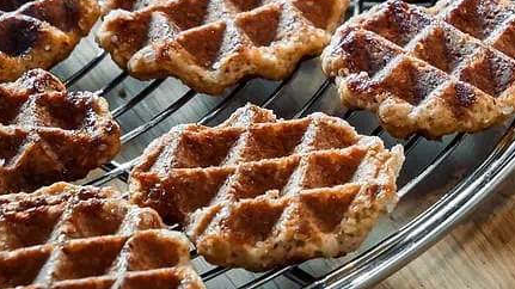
camera depth of the surface at (x=54, y=137) ... 61.6 cm
the golden brown waffle at pixel (x=270, y=188) z distance from camera ... 60.3 cm
distance between the surface at (x=108, y=240) and the golden brown waffle at pixel (x=270, y=188) ... 4.6 cm
